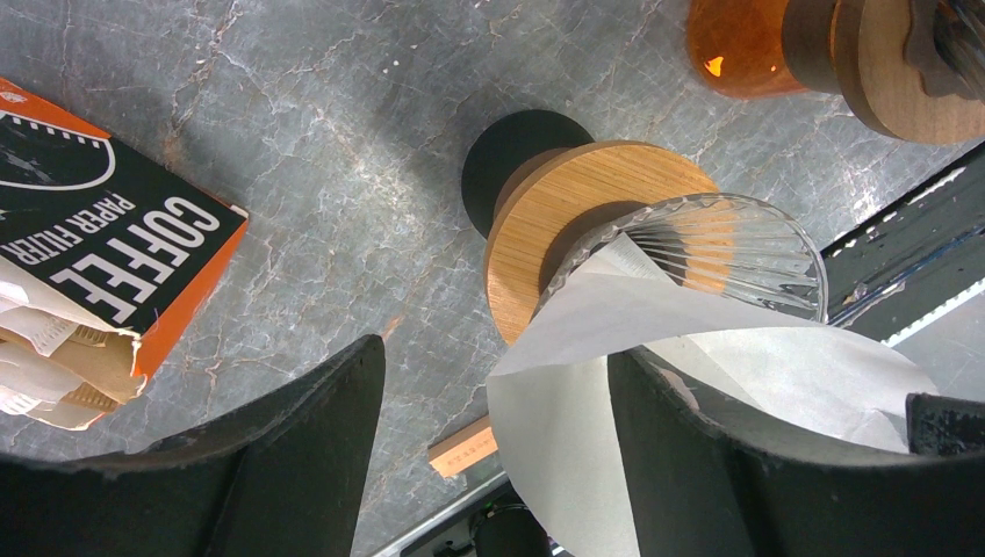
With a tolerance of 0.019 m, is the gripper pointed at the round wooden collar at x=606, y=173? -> No.
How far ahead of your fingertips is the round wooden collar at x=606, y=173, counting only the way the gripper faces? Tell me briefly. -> Approx. 0.061 m.
